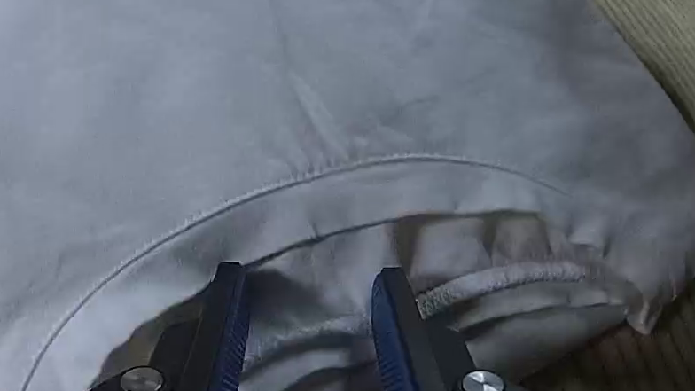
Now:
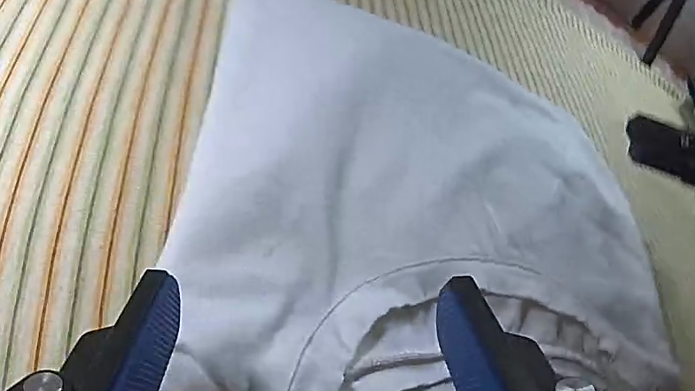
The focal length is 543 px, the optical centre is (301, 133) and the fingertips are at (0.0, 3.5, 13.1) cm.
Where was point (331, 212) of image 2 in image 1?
[12, 206]
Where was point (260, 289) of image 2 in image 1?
out of view
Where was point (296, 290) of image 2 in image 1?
out of view
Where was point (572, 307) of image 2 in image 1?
[503, 193]
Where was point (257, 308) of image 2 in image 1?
out of view
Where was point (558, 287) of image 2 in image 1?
[468, 169]
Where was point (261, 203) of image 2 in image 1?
out of view
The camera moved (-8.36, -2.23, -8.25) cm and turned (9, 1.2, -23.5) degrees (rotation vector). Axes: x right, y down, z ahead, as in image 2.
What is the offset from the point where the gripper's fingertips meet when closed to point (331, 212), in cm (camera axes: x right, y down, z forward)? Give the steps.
Same point in image 1: (12, 206)
Lens distortion: noticeable, but triangulation still works here
Without the rotation = (12, 206) rotated by (-9, -1.2, 23.5) degrees = (-30, 165)
Parallax in x = -30 - 331 = -361 px
Pixels from centre = -30 - 301 = -331 px
Depth = (focal length · move right - pixels from centre · move ahead) / parallax = (543 · (-8.36) - (-331) · (-8.25)) / (-361) = (-4539.48 - 2730.75) / (-361) = -7270.23 / (-361) = 20.1 cm
Right of the camera = (x - centre x) · depth / focal length = (331 - 301) · 20.1 / 543 = 1.1 cm
Down from the camera = (y - centre y) · depth / focal length = (212 - 133) · 20.1 / 543 = 2.9 cm
Offset = (right, down, depth) - fingertips = (1.1, 2.9, 20.1) - (0.0, 3.5, 13.1) = (1.1, -0.6, 7.0) cm
Is that point where the fingertips would close? no
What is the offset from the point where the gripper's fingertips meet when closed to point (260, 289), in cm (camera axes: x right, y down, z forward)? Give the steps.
Same point in image 1: out of view, so can't triangulate
Depth by eye ≈ 17.5 cm
Right of the camera ≈ -1.4 cm
Down from the camera ≈ 5.2 cm
Offset = (right, down, depth) - fingertips = (-1.4, 5.2, 17.5) - (0.0, 3.5, 13.1) = (-1.4, 1.7, 4.4) cm
Is that point where the fingertips would close? no
